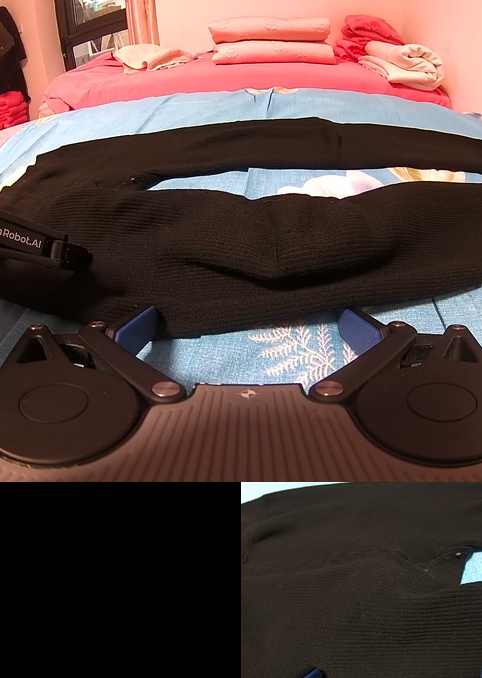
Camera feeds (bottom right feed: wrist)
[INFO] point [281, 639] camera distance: 17.1 cm
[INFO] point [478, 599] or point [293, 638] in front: point [478, 599]
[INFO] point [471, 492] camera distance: 28.0 cm
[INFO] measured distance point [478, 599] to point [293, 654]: 12.8 cm
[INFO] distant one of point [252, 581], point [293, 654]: point [252, 581]
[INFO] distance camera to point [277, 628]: 17.8 cm
